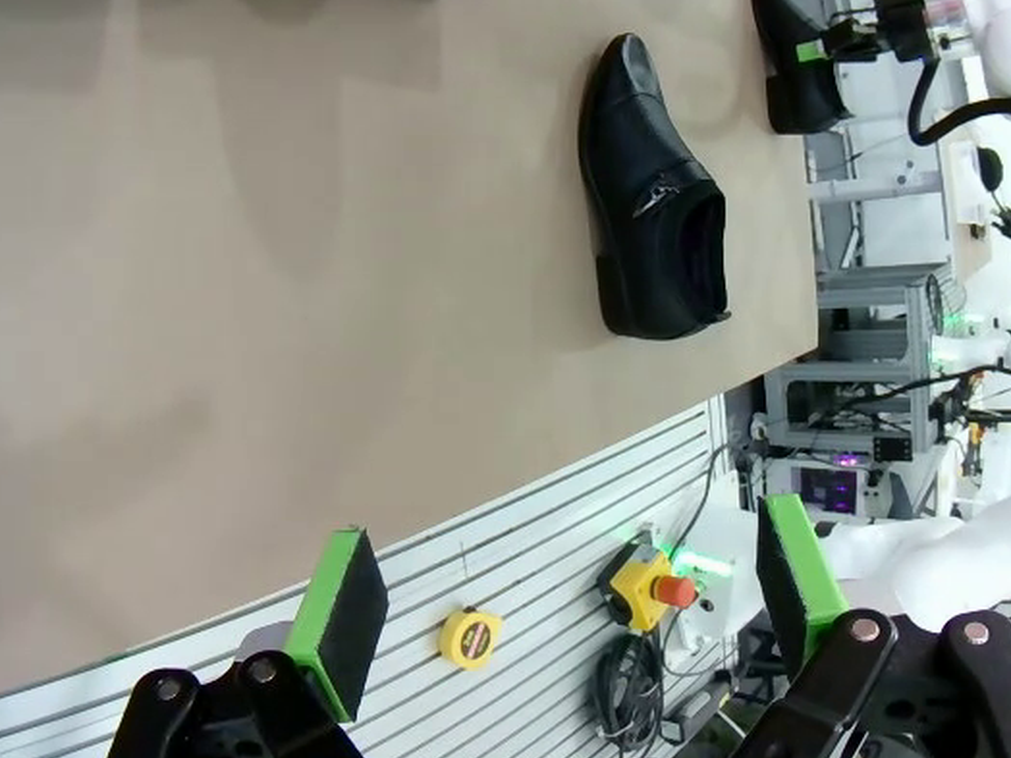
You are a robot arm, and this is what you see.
If a waterline drawn on the image rose steadily from its bottom edge, which of the shoe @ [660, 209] or the yellow tape measure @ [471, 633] would it reach first? Answer: The yellow tape measure
Answer true or false: the yellow tape measure would be the longer one if set beside the shoe. Answer: False
Set down on a tray, which would leave less free space on it, the yellow tape measure or the shoe? Answer: The shoe
If the image is covered over from the bottom upward, is the yellow tape measure hidden before the shoe? Answer: Yes
From which side should air be blown at the shoe to move it toward the photo's middle, left or right? Answer: Right
In the camera image, the shoe is present on which side of the yellow tape measure: right or left? Answer: Right
